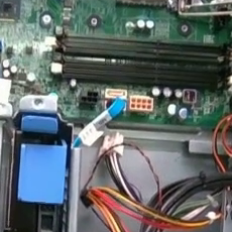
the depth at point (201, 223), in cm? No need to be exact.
Approx. 28cm
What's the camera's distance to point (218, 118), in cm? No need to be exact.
Approx. 35cm
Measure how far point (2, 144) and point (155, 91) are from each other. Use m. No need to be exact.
Approx. 0.18m
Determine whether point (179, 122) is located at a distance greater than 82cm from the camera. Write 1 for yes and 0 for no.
0
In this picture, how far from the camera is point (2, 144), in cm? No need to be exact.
Approx. 18cm
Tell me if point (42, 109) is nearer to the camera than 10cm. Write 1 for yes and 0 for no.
0
